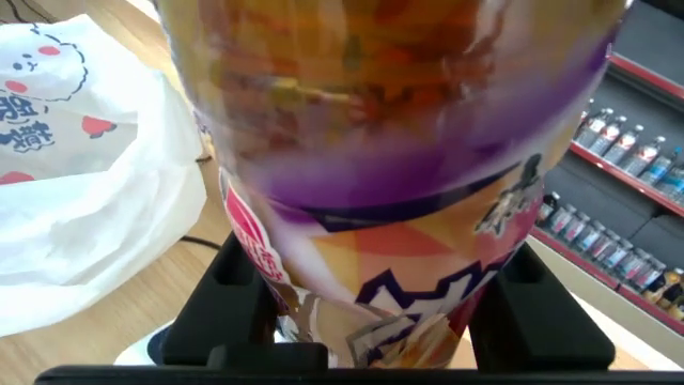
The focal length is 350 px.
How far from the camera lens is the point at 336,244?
0.061 m

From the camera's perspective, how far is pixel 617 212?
5.272 feet

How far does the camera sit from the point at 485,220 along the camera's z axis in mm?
62

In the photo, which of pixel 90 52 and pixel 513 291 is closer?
pixel 513 291

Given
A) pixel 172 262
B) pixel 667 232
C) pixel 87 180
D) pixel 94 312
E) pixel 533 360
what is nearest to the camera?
pixel 533 360

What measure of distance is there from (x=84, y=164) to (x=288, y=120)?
1.378 ft

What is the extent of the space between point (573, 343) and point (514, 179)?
0.035 m

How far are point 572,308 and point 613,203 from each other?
1.949 metres

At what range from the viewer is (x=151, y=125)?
0.243 m

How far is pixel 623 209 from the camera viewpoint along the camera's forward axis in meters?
1.591

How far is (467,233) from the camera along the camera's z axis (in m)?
0.062

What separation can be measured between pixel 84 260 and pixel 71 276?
0.011m

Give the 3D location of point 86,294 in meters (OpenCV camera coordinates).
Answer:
(-0.159, 0.064, 0.217)

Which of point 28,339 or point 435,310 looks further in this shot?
point 28,339

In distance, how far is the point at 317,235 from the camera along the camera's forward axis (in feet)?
0.200

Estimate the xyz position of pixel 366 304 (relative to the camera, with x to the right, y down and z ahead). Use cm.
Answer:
(0.5, 2.2, 6.9)

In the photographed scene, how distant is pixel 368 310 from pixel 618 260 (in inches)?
69.56

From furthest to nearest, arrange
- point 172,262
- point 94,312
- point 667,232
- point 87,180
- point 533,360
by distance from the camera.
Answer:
point 667,232, point 172,262, point 94,312, point 87,180, point 533,360

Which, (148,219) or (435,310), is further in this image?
(148,219)

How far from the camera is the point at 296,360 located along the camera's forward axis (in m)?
0.061

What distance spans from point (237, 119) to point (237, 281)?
1.91 inches

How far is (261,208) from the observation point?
63 mm

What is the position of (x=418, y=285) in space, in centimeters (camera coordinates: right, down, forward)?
(1.5, 1.8, 6.6)
